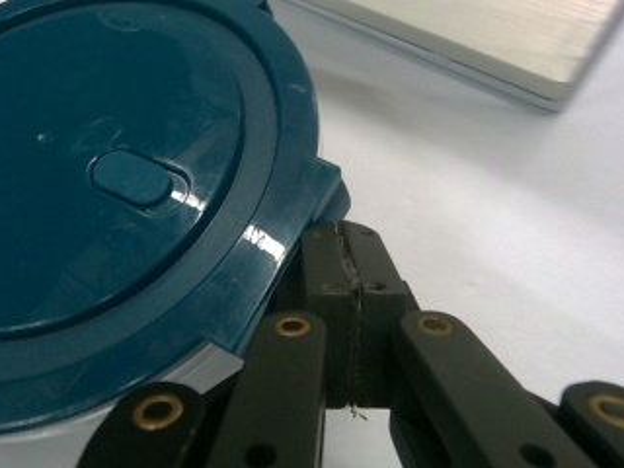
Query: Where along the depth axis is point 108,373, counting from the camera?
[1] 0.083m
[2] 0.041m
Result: [1] 0.083m
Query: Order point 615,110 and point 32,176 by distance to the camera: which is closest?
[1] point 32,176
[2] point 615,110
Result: [1] point 32,176
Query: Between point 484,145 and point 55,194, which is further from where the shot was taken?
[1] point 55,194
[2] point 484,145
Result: [2] point 484,145
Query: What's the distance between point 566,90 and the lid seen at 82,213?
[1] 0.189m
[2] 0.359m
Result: [1] 0.189m
